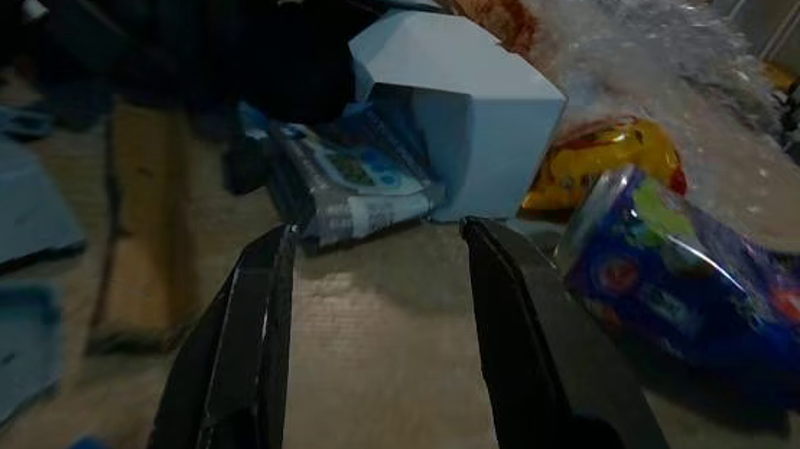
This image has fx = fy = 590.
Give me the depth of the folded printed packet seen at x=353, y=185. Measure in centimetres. About 25.3 centimetres.
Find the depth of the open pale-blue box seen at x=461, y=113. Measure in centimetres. 24.0 centimetres, roughly.
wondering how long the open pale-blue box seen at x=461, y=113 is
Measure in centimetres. Looks like 10.7 centimetres.
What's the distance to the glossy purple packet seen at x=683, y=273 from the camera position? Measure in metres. 0.198 metres, roughly.
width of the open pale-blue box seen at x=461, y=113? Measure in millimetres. My estimate is 65 millimetres.
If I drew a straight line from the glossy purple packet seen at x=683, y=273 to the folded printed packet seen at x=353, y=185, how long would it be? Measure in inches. ~5.0 inches
